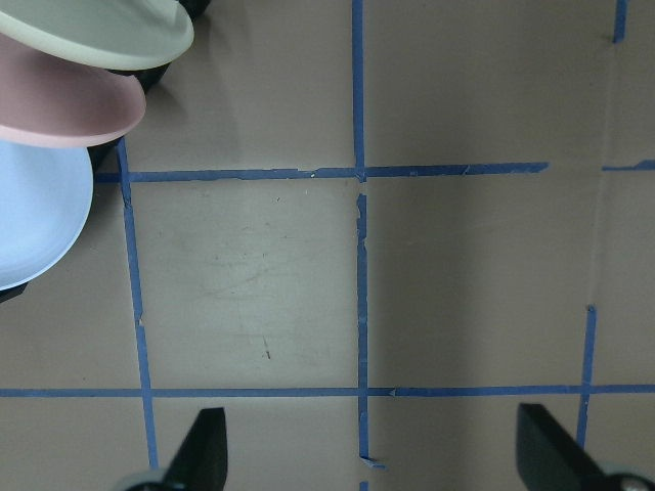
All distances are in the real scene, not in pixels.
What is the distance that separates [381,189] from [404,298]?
0.116 meters

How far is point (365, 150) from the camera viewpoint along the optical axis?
468mm

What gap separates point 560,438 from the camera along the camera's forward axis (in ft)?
0.400

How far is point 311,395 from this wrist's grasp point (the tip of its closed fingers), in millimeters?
377

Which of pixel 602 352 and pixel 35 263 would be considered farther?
pixel 602 352

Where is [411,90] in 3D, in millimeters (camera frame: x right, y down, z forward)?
(78, -151, 455)

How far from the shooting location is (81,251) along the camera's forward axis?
49.7 cm

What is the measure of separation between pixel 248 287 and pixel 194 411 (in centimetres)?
15.7

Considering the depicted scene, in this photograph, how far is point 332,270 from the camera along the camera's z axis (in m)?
0.493

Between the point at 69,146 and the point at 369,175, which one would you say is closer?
the point at 69,146

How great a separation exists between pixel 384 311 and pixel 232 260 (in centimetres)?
16.7

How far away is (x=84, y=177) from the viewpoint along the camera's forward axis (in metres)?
0.442

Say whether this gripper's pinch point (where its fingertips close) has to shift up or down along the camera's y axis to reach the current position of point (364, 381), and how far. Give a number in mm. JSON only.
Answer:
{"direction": "down", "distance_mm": 88}

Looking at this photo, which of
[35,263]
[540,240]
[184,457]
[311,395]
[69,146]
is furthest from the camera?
[311,395]

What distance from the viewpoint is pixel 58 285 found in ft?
1.656

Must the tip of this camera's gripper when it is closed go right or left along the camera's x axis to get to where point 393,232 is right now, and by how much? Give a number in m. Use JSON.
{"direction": "right", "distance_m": 0.052}

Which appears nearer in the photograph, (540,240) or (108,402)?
(540,240)

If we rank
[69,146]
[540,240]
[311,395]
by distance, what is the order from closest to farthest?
[69,146] → [540,240] → [311,395]

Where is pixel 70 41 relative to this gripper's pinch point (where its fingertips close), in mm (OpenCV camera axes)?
(-181, -191, 146)

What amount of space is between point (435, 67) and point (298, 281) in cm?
25.1

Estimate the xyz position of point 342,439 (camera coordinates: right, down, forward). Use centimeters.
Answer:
(1.3, 21.5, 53.0)

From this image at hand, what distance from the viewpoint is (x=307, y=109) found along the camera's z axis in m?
0.462

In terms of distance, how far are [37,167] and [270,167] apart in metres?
0.224

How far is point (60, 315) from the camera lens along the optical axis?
0.511m

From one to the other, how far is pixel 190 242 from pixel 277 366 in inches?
6.38

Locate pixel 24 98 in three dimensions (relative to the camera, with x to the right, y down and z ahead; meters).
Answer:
(-0.221, -0.108, 0.342)

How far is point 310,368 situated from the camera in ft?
1.689
